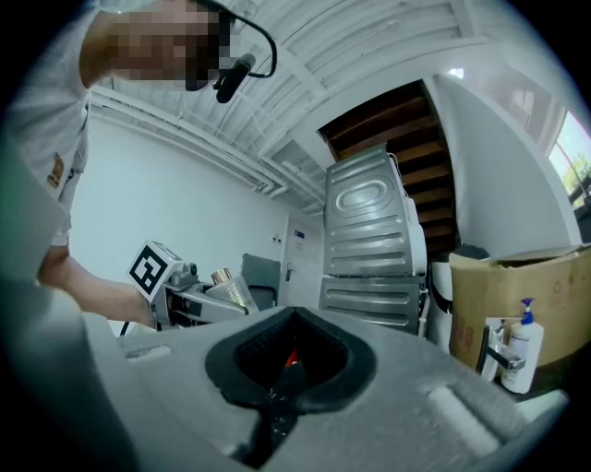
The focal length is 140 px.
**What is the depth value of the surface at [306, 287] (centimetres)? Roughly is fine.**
278

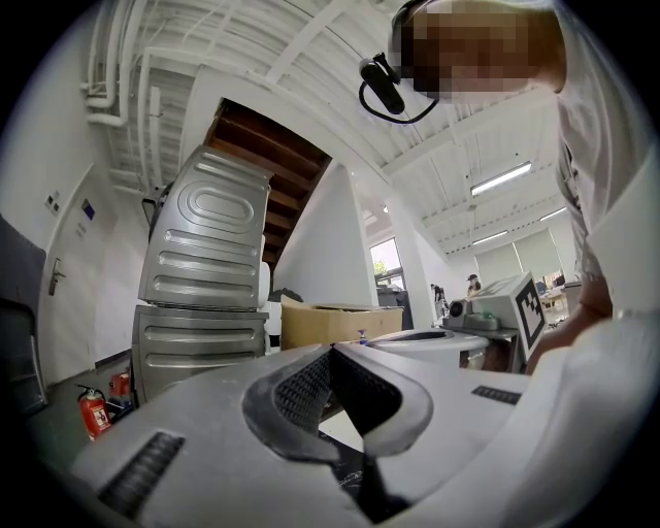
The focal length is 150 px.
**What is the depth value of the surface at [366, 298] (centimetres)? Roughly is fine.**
117

